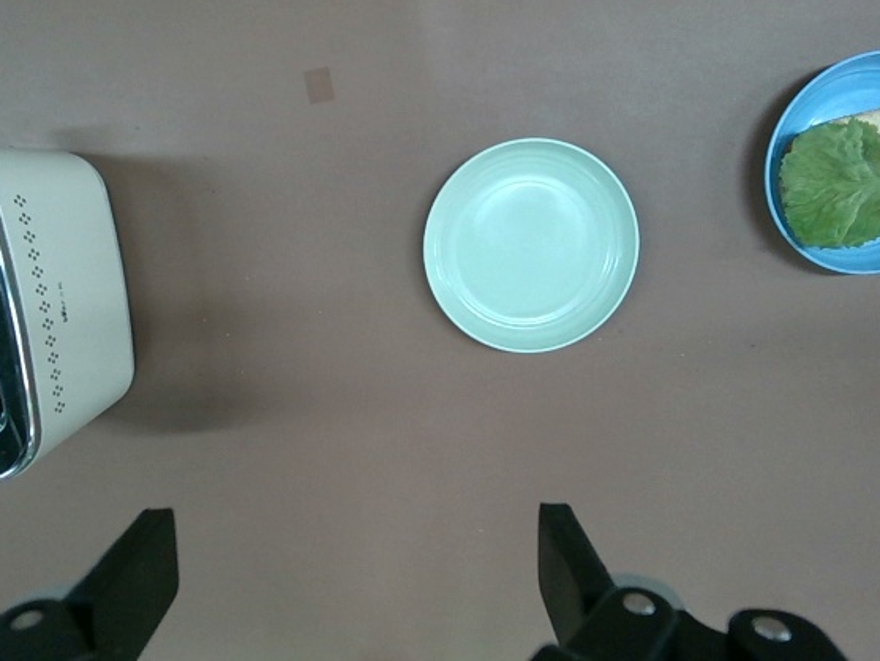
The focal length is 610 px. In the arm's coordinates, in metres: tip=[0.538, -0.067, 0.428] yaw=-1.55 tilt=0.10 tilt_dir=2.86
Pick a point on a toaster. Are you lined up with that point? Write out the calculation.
Toaster: pixel (71, 283)
Going straight down, the gripper lands at: (403, 270)
Error right in the picture: about -0.264 m
Error up in the picture: about 0.009 m (measured in the arm's xy plane; from this camera angle, the point appears below the landing spot)
Picture right, in the arm's axes = (cos(yaw), sin(yaw)) = (cos(-1.55), sin(-1.55)) = (0.021, -1.000)
Picture up, in the arm's axes = (-sin(yaw), cos(yaw)) = (1.000, 0.021)
Move = error right * picture right + error up * picture up = -0.264 * (0.021, -1.000) + 0.009 * (1.000, 0.021) = (0.003, 0.264) m
New position = tip + move = (0.538, -0.067) + (0.003, 0.264) = (0.541, 0.197) m
Distance to move = sqrt(0.003^2 + 0.264^2) = 0.264 m
Lined up (within 0.02 m)? 0.264 >= 0.02, so no
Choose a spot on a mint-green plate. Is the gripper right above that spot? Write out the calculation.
Mint-green plate: pixel (530, 242)
Going straight down, the gripper lands at: (403, 270)
Error right in the picture: about 0.121 m
Error up in the picture: about 0.026 m
Picture right, in the arm's axes = (cos(yaw), sin(yaw)) = (cos(-1.55), sin(-1.55)) = (0.021, -1.000)
Picture up, in the arm's axes = (-sin(yaw), cos(yaw)) = (1.000, 0.021)
Move = error right * picture right + error up * picture up = 0.121 * (0.021, -1.000) + 0.026 * (1.000, 0.021) = (0.029, -0.120) m
New position = tip + move = (0.538, -0.067) + (0.029, -0.120) = (0.567, -0.187) m
Distance to move = sqrt(0.029^2 + (-0.120)^2) = 0.123 m
Lined up (within 0.02 m)? 0.123 >= 0.02, so no
